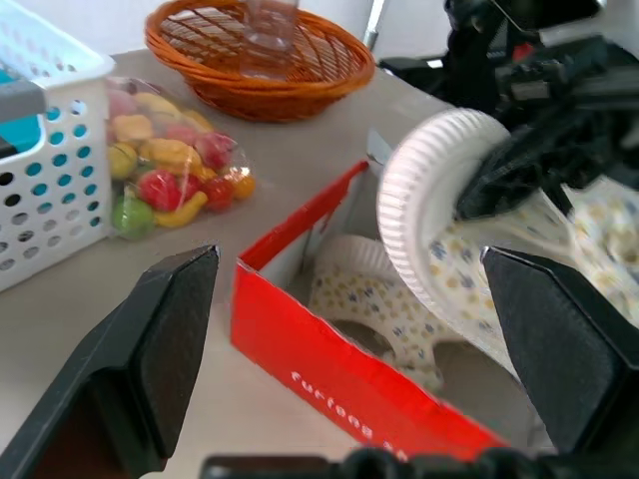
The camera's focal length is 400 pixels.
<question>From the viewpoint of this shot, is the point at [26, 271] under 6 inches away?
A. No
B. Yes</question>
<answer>A</answer>
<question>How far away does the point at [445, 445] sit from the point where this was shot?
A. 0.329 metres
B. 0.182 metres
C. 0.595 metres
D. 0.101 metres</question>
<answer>B</answer>
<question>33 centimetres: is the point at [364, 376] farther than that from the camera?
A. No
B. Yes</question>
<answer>A</answer>
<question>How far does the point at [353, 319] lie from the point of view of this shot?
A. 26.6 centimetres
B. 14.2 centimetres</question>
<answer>A</answer>
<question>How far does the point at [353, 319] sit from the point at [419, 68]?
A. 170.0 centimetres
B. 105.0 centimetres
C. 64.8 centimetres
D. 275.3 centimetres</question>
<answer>C</answer>
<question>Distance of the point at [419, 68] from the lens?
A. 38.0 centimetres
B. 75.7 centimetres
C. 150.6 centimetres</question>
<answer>B</answer>
